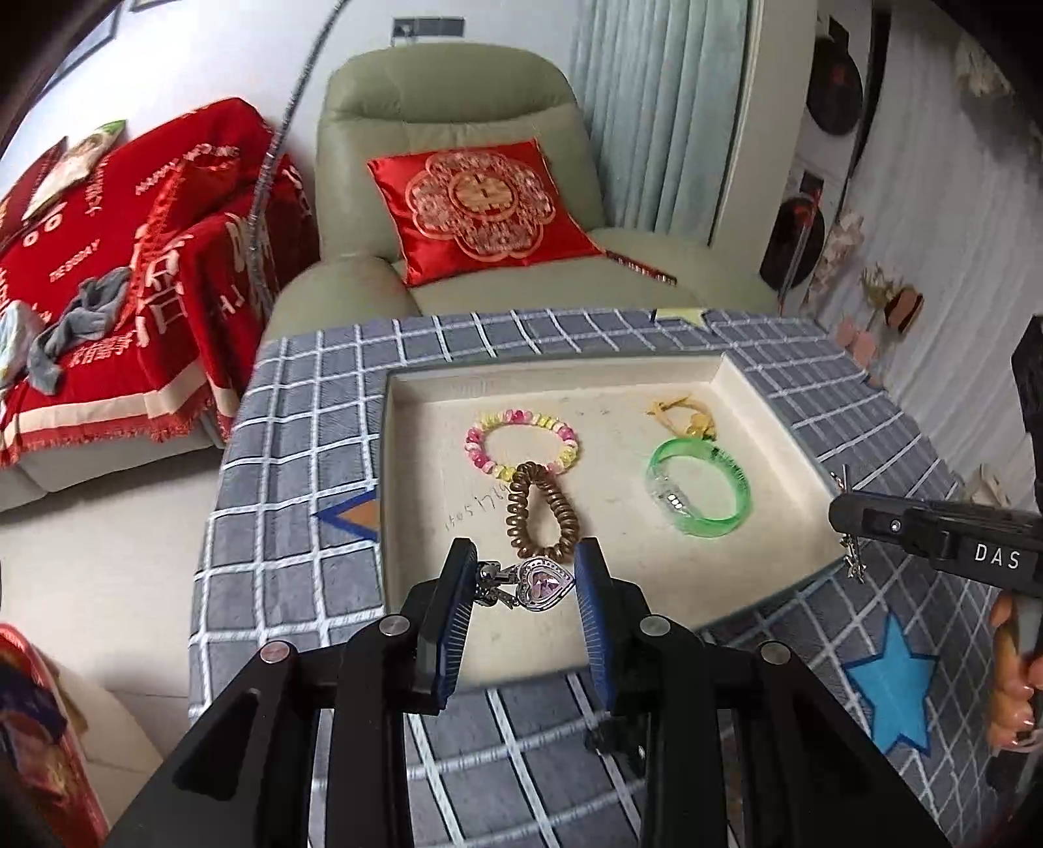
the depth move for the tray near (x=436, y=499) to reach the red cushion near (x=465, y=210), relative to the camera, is farther
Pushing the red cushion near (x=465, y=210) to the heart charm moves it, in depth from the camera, closer
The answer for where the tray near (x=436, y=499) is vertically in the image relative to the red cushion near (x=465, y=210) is down.
